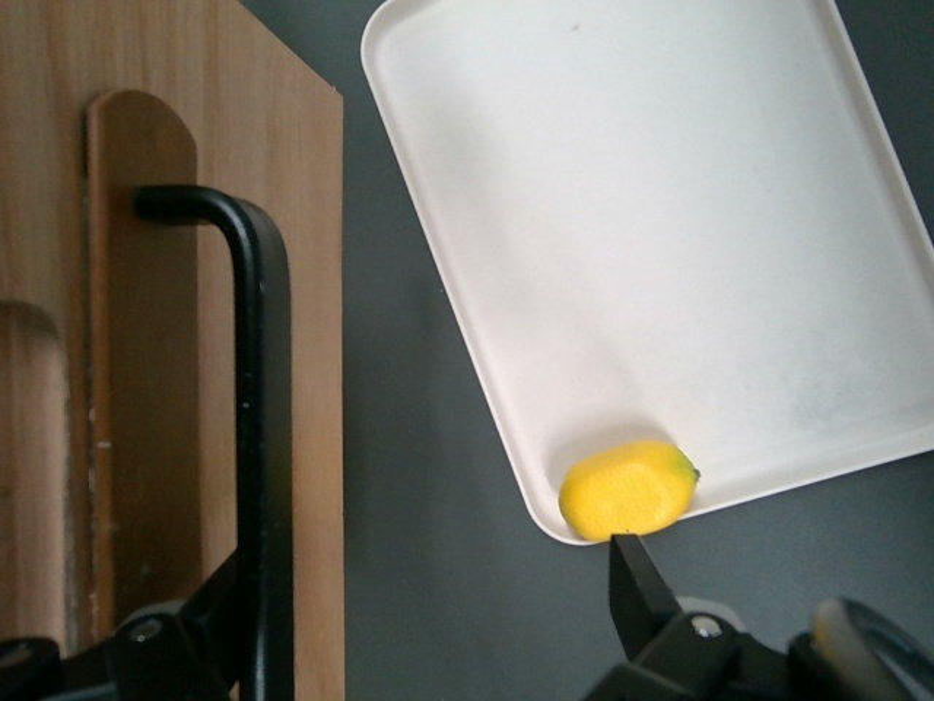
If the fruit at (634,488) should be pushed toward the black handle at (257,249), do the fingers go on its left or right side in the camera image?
right
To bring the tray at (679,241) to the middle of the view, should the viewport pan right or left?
right
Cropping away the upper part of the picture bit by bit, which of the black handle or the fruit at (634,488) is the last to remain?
the fruit
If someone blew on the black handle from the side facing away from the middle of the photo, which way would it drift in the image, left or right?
right
